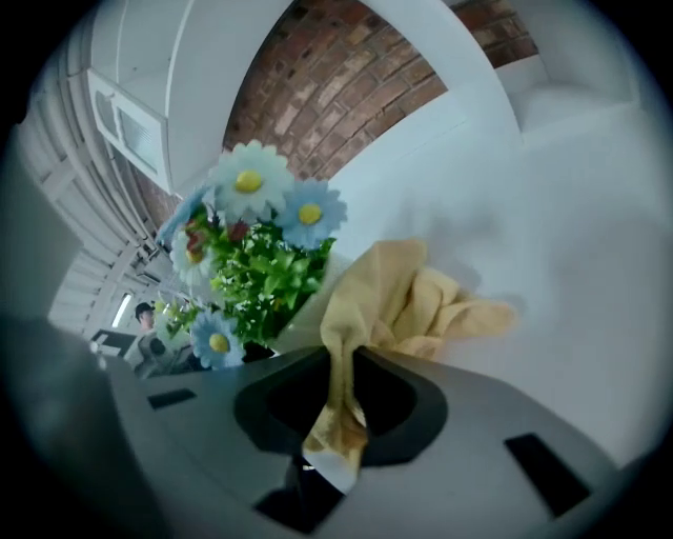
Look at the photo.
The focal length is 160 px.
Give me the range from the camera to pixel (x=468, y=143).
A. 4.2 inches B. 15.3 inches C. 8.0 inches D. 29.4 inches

C. 8.0 inches

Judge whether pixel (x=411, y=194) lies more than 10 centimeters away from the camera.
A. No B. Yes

B. Yes

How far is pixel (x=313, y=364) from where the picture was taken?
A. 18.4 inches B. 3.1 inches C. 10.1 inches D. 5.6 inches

B. 3.1 inches

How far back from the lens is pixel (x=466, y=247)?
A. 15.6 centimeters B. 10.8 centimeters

A. 15.6 centimeters

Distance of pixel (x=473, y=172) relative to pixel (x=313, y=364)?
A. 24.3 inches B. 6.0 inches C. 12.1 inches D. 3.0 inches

C. 12.1 inches

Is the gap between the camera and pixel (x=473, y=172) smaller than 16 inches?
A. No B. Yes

B. Yes

